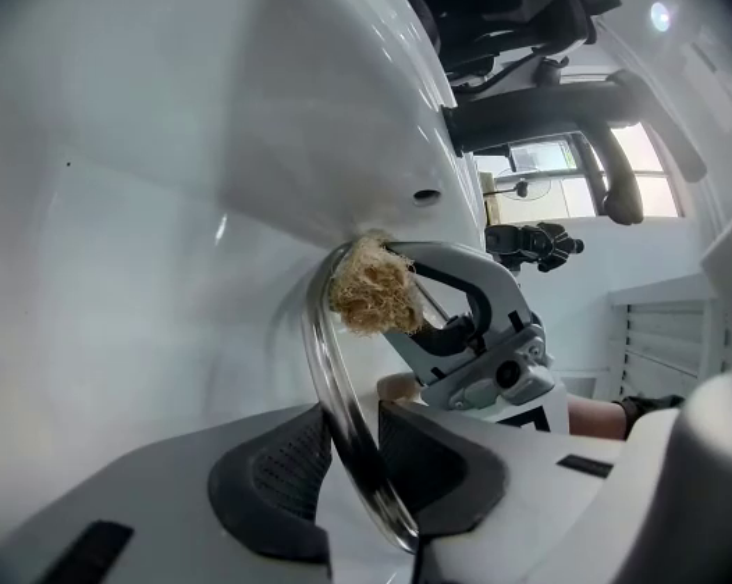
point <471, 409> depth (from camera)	14.5 cm
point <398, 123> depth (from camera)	9.8 cm
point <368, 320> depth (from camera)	13.0 cm
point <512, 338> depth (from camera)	13.4 cm
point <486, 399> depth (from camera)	13.9 cm
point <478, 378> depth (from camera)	14.3 cm
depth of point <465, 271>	13.5 cm
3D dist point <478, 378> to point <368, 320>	9.7 cm
